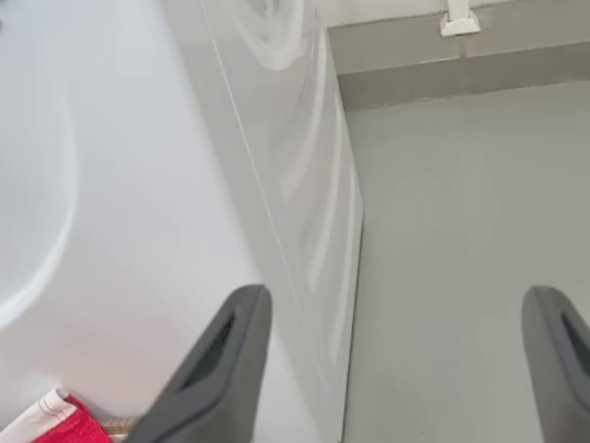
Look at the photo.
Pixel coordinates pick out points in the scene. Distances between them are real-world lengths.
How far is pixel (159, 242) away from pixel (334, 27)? 0.995 m
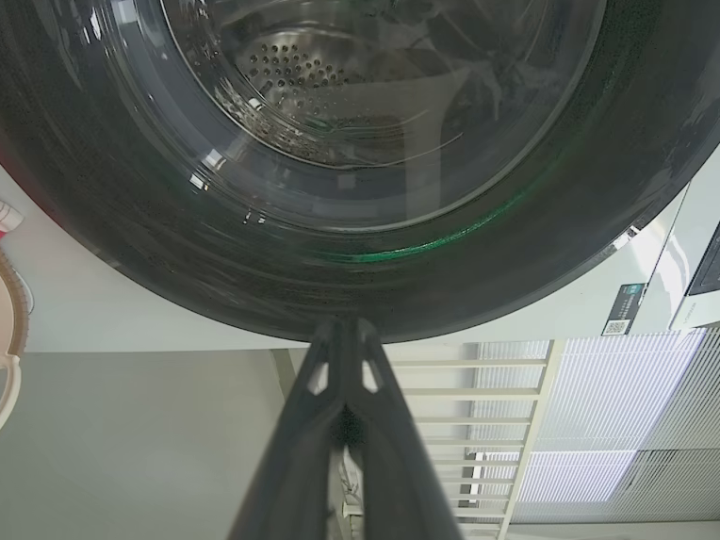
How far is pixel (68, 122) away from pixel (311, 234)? 0.186 m
